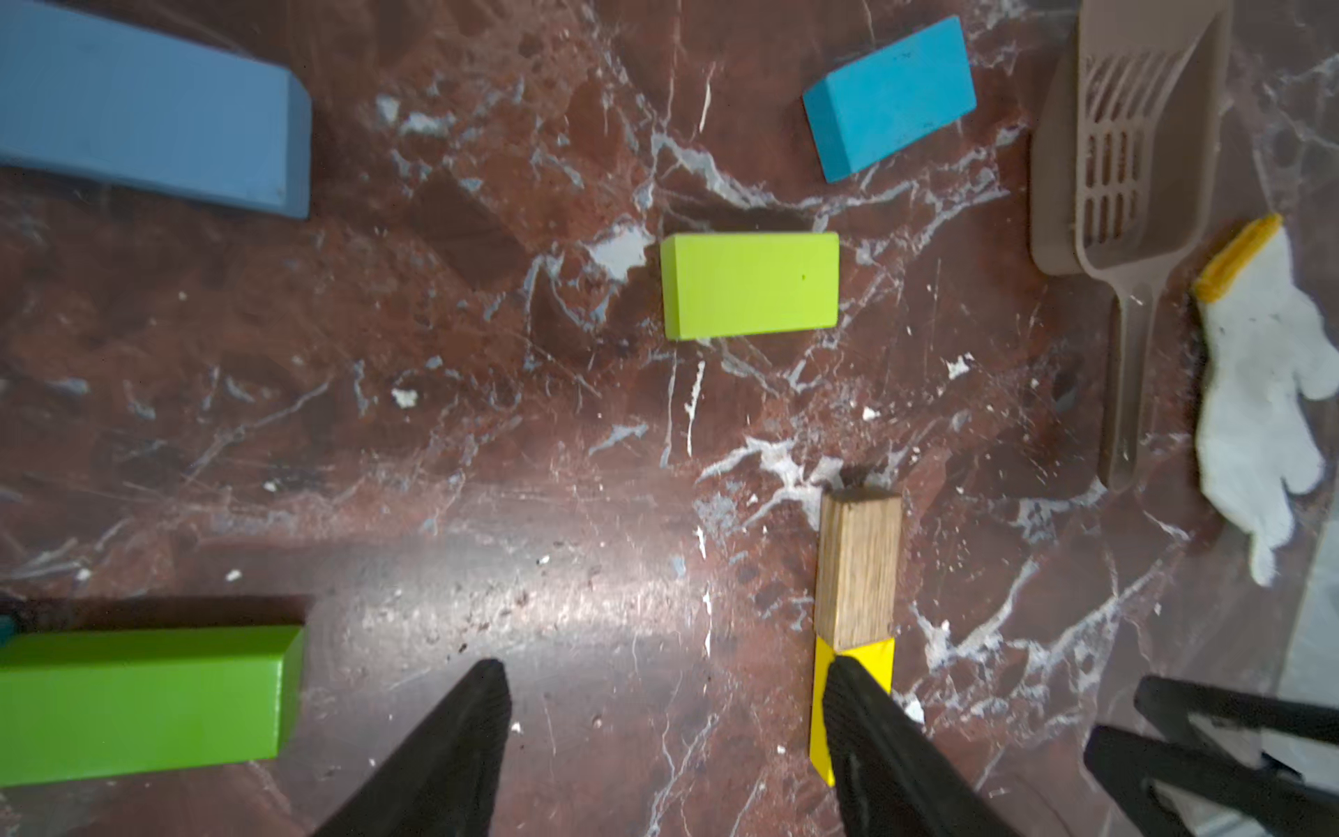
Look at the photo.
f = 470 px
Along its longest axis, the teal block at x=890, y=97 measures 0.064 m.
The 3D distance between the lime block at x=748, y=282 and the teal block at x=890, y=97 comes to 0.081 m.
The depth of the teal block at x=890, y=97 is 0.162 m.
